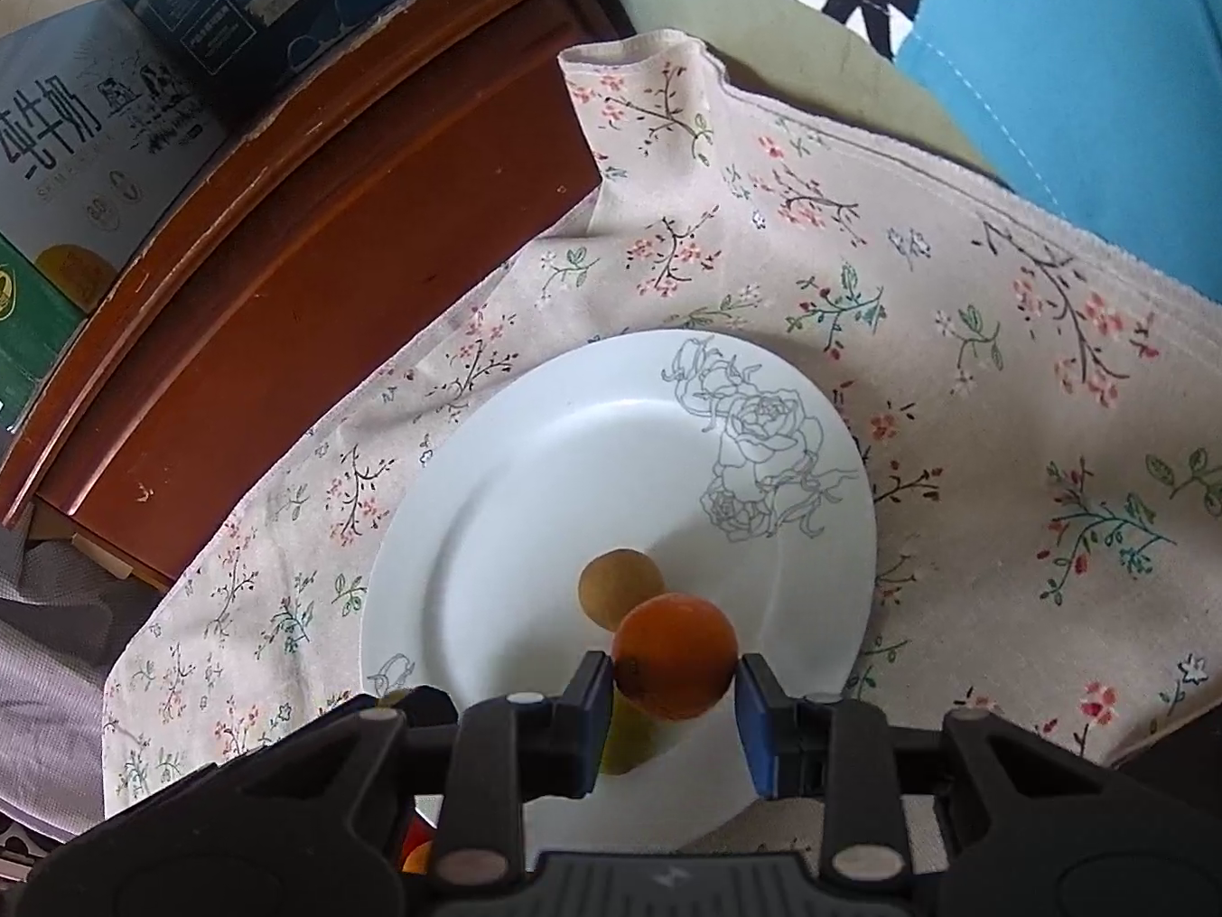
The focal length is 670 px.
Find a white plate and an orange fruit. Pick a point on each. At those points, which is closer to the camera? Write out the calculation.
White plate: at (695, 452), depth ≈ 24.5 cm
Orange fruit: at (676, 651), depth ≈ 13.8 cm
Comparison: 13.8 < 24.5
Closer to the camera: orange fruit
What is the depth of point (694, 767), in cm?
18.2
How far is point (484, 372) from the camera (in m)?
0.331
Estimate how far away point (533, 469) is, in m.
0.276
